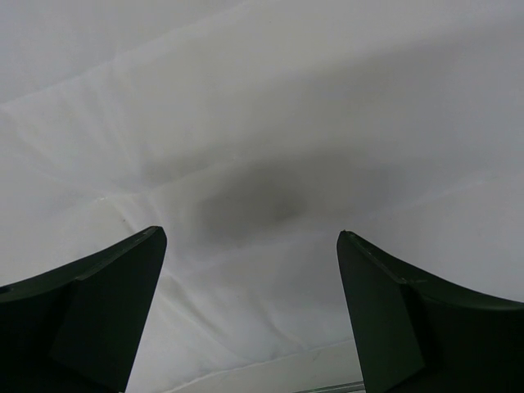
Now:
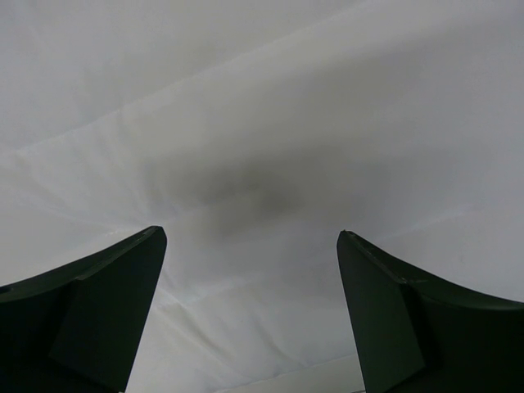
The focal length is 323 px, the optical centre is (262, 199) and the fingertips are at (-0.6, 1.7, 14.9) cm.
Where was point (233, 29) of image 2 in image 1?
out of view
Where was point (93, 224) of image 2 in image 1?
[83, 189]
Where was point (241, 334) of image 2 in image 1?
[238, 311]
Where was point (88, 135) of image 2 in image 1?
[78, 89]
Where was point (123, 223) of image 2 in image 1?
[114, 188]
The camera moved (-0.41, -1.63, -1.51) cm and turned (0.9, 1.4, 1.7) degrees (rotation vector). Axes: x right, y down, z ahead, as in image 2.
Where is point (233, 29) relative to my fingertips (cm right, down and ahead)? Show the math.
Match in image 1: out of view, so can't triangulate
Depth ≈ 16.8 cm
Right of the camera = (x - centre x) · depth / focal length = (233 - 262) · 16.8 / 323 = -1.5 cm
Down from the camera = (y - centre y) · depth / focal length = (29 - 199) · 16.8 / 323 = -8.8 cm
From the fingertips = (right, down, depth) - fingertips = (-1.5, -8.8, 16.8) - (-0.6, 1.7, 14.9) = (-0.9, -10.5, 1.9) cm
Between the fingers? no
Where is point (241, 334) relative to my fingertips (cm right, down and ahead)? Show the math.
Match in image 1: (238, 311)
Lens distortion: small
Corrected for the turn = (238, 311) rotated by (-0.9, -1.4, -1.7) degrees = (233, 318)
Parallax in y = 318 - 334 = -16 px
Pixels from centre = 318 - 199 = 119 px
Depth = (focal length · move down - pixels from centre · move ahead) / parallax = (323 · (-1.63) - 119 · (-1.51)) / (-16) = (-526.49 - (-179.69)) / (-16) = -346.8 / (-16) = 21.7 cm
Right of the camera = (x - centre x) · depth / focal length = (241 - 262) · 21.7 / 323 = -1.4 cm
Down from the camera = (y - centre y) · depth / focal length = (334 - 199) · 21.7 / 323 = 9.1 cm
From the fingertips = (right, down, depth) - fingertips = (-1.4, 9.1, 21.7) - (-0.6, 1.7, 14.9) = (-0.8, 7.4, 6.8) cm
Between the fingers? no
